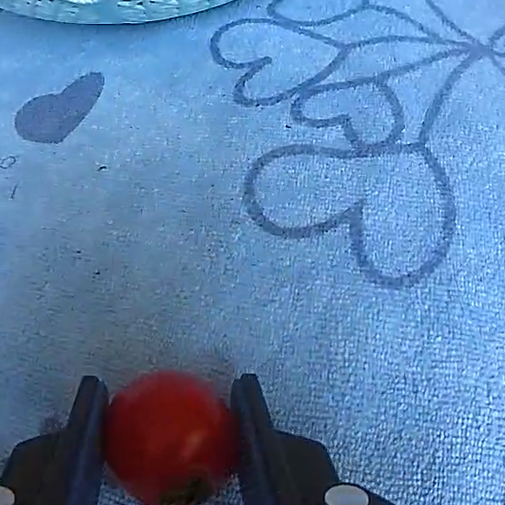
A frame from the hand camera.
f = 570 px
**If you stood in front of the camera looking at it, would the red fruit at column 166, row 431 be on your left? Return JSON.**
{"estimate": "no"}

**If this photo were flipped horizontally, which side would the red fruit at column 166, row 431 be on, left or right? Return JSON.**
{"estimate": "right"}

